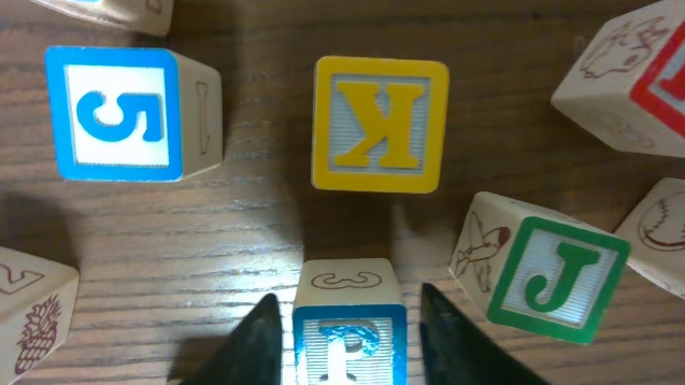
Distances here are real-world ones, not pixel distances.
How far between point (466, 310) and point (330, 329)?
5.8cm

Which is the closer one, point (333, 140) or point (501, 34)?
point (333, 140)

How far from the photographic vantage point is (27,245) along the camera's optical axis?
11.6 centimetres

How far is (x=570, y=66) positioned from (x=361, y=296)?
0.095 meters

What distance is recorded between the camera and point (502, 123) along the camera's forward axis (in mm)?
111

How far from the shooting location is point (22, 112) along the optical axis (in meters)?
0.107

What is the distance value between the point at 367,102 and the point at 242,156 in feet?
0.165

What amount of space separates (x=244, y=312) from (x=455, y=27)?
11.6 cm

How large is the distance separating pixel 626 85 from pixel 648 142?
0.023 metres

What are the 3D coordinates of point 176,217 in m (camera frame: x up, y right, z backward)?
(-0.008, -0.055, -0.115)

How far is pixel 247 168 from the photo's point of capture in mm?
112

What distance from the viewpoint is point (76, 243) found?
11.6cm

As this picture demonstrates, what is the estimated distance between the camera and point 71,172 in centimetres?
8.1

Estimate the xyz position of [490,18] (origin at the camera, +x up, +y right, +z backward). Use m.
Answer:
(0.052, 0.045, -0.105)

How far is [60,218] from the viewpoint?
114 mm

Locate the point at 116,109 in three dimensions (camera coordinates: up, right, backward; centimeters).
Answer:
(1.9, -5.2, -7.9)

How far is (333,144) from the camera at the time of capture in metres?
0.081

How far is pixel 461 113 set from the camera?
0.110 m

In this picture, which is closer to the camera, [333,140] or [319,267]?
[333,140]

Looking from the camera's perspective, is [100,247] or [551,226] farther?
[100,247]

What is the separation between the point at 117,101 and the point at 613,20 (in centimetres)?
13.7
